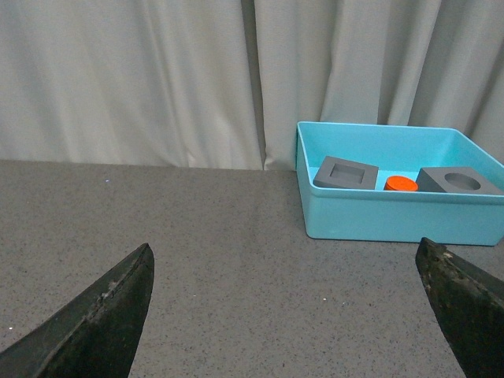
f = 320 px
[request] Where is the box @ <354, 214> left-right relative to the gripper fingers, and how far, in cm? Number only. Count right as positive.
[reply] 13.9
[request] If the hand keeps moving straight where it points, how far until the fingertips are level with the box @ <354, 214>, in cm? Number only.
[reply] 29.7
